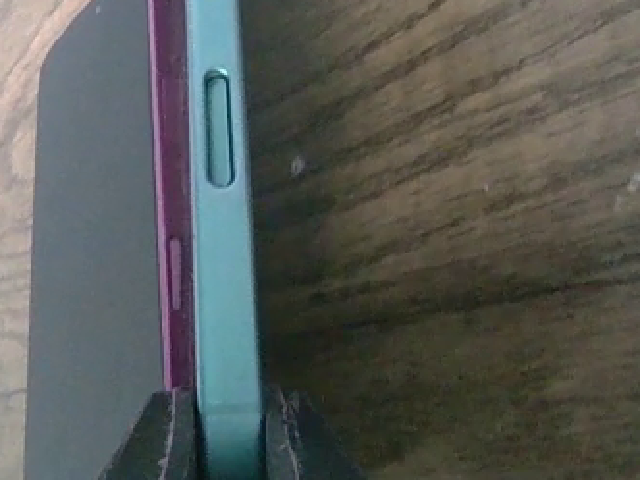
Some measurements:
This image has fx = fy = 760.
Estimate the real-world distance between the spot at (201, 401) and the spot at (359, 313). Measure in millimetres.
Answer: 53
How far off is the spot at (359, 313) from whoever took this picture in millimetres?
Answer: 131
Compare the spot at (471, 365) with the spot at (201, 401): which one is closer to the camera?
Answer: spot at (201, 401)
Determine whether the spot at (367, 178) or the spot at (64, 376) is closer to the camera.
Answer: spot at (367, 178)
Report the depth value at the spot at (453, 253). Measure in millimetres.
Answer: 119
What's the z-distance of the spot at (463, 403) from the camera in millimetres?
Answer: 113
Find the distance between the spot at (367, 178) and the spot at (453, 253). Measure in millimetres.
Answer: 24
